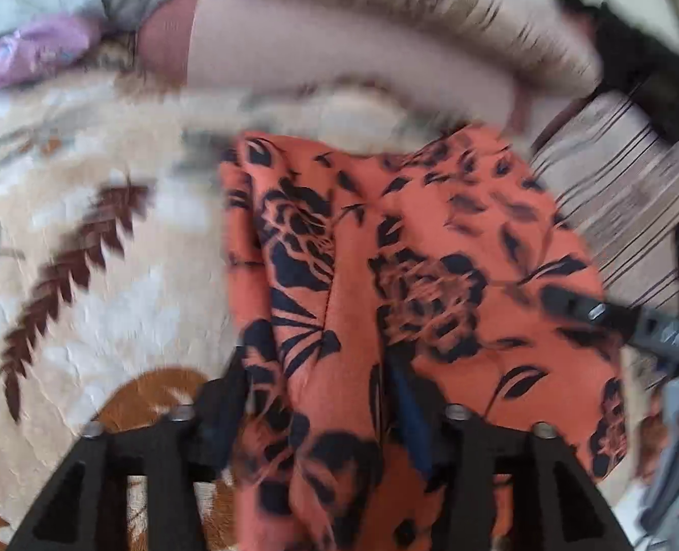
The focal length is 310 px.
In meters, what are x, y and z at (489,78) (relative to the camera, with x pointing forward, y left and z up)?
(0.462, -0.298, 0.375)

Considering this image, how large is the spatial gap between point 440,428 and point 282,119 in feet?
1.209

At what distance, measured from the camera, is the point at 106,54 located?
0.268 m

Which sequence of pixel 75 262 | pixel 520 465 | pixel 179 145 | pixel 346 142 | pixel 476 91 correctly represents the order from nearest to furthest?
1. pixel 520 465
2. pixel 75 262
3. pixel 179 145
4. pixel 346 142
5. pixel 476 91

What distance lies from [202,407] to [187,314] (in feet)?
0.393

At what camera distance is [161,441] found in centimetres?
6.0

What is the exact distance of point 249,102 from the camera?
0.349m

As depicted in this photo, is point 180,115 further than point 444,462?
Yes

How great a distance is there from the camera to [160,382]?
152mm

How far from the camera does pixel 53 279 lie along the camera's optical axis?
0.149m

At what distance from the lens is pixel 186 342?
0.564 feet

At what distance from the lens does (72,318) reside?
14.5cm

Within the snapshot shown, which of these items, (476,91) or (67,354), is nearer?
(67,354)

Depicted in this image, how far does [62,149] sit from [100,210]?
4.68 inches

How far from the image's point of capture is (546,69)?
0.406m

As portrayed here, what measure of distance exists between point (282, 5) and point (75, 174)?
1.158 feet

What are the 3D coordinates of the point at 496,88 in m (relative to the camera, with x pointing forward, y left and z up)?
(0.479, -0.320, 0.366)

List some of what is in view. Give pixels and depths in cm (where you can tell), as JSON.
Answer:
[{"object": "plain pinkish pillow", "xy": [344, 60], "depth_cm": 38.5}, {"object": "small lilac garment", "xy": [38, 50]}, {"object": "bed", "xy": [64, 279], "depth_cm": 15.3}]
